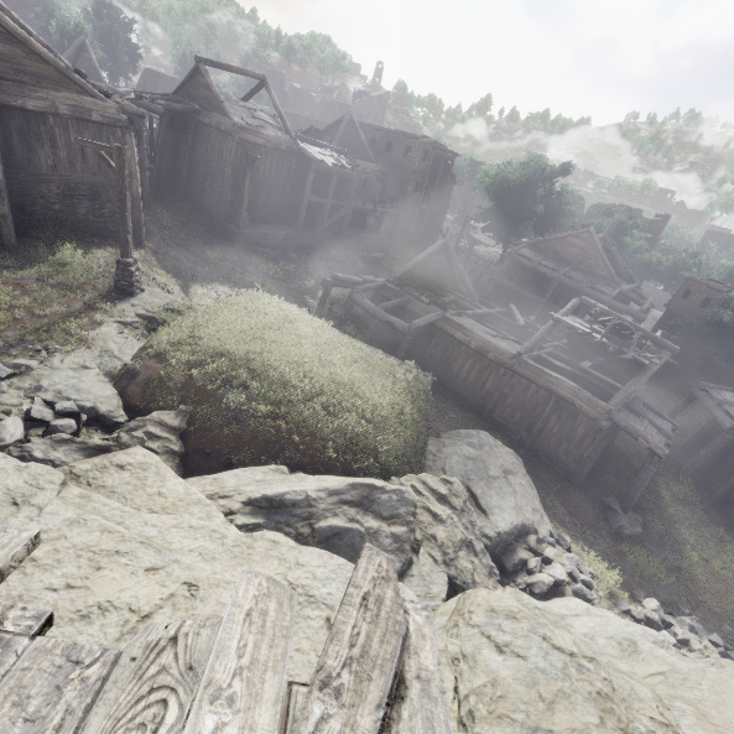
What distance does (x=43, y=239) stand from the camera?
16.0 metres

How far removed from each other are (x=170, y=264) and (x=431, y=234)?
32203 mm

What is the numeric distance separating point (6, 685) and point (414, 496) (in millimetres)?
9038

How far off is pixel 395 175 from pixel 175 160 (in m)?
20.3

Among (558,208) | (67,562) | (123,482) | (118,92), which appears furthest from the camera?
(558,208)

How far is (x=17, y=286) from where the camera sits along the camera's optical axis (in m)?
12.7

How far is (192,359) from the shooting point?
11.6 m

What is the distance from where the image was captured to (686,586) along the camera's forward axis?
1484cm

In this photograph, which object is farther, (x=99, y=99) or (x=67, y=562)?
(x=99, y=99)

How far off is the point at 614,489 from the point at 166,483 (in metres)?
19.0

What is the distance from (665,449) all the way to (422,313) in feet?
41.1

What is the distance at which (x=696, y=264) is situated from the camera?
70.9 meters

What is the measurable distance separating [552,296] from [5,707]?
38813 millimetres

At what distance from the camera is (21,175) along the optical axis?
1550cm

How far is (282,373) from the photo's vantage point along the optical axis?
1187cm

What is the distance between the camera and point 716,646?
12.4m

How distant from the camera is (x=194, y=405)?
10.6m

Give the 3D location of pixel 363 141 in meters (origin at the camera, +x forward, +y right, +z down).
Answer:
(35.60, -0.37, -20.08)

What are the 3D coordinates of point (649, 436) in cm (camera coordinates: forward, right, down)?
(1620, 1138, 280)

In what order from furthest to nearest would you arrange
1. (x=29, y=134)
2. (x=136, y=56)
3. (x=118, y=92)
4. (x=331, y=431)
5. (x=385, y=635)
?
(x=136, y=56) → (x=118, y=92) → (x=29, y=134) → (x=331, y=431) → (x=385, y=635)

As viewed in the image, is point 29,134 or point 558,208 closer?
point 29,134

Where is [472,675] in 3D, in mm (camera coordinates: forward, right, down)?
(6048, 1609, 4729)

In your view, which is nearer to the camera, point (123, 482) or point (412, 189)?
point (123, 482)
